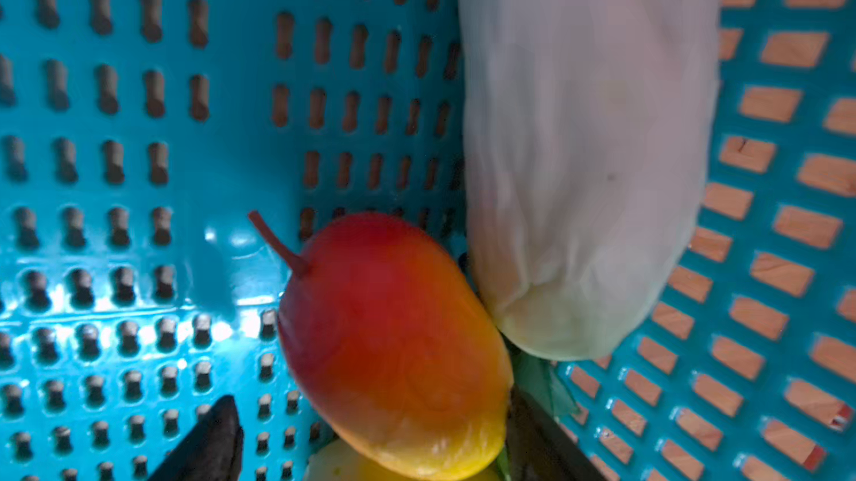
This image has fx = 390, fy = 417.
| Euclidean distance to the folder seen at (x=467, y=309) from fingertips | Not in frame |
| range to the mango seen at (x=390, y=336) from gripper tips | 0.028 m |
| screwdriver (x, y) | Not in the image |
